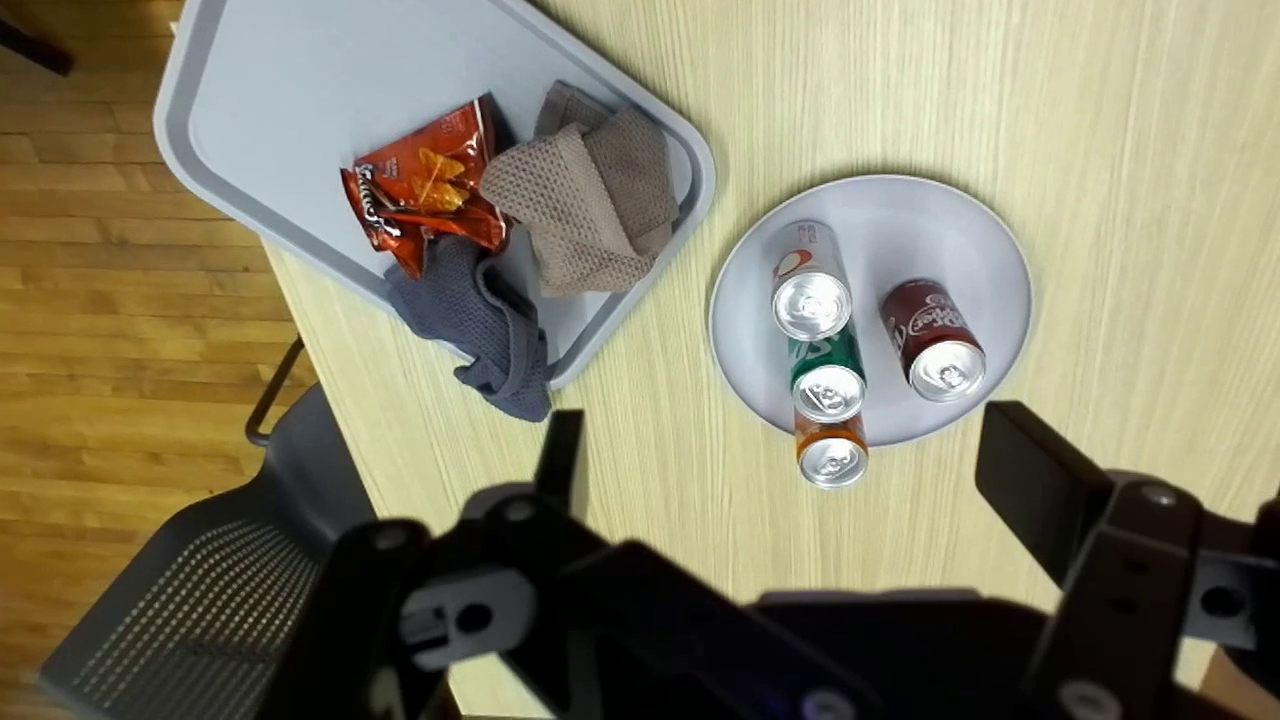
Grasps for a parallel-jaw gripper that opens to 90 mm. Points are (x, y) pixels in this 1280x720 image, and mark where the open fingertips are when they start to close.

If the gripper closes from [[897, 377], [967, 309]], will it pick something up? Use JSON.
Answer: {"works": true}

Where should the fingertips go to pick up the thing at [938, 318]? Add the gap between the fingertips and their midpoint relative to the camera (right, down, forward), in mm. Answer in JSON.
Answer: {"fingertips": [[887, 366], [989, 330]], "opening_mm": 77, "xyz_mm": [221, -2, 555]}

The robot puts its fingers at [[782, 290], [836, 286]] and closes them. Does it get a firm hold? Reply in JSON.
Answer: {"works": false, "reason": "too_narrow"}

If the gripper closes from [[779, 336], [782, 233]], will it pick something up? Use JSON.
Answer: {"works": true}

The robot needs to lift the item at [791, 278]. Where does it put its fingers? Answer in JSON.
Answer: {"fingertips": [[757, 296], [861, 280]]}

